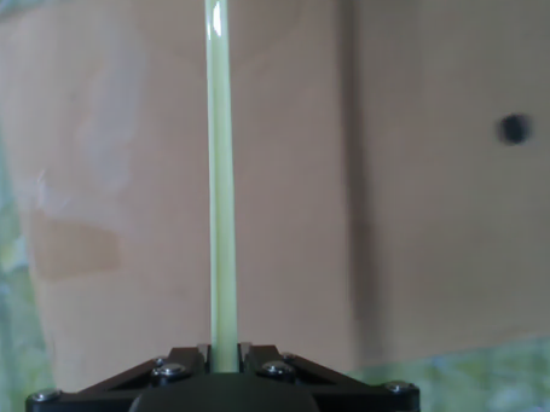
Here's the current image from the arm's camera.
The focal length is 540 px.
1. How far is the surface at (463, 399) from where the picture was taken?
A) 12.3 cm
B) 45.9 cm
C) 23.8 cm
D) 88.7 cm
B
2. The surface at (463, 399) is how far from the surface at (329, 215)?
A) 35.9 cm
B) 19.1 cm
B
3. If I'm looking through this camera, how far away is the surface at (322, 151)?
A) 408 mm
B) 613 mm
A
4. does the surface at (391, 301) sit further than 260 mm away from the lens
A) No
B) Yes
B
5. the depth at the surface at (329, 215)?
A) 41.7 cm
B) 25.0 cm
A
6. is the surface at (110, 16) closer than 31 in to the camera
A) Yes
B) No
A
